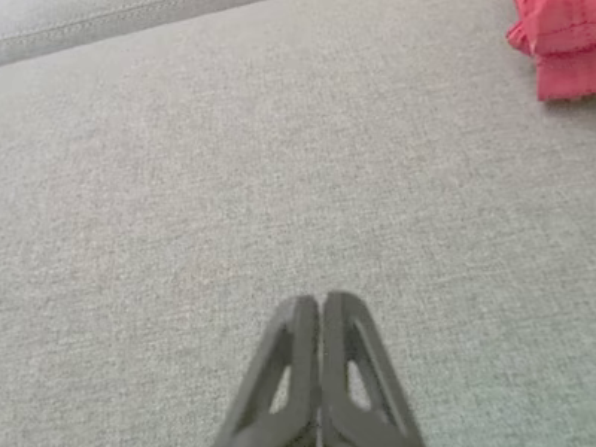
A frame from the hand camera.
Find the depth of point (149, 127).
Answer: Estimated at 31.1 cm.
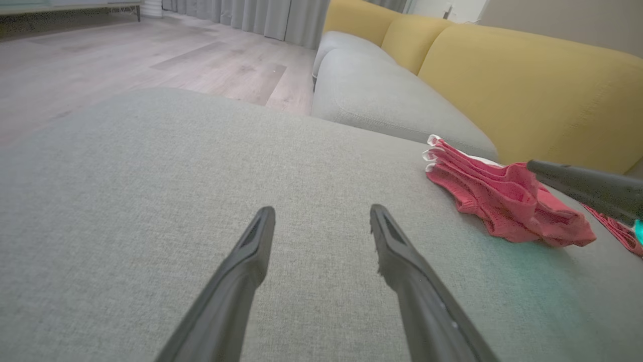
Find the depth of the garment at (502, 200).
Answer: Estimated at 27.0 cm.
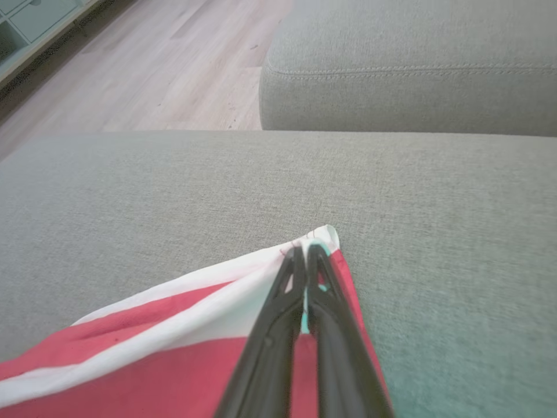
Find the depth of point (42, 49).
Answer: Estimated at 177.7 cm.
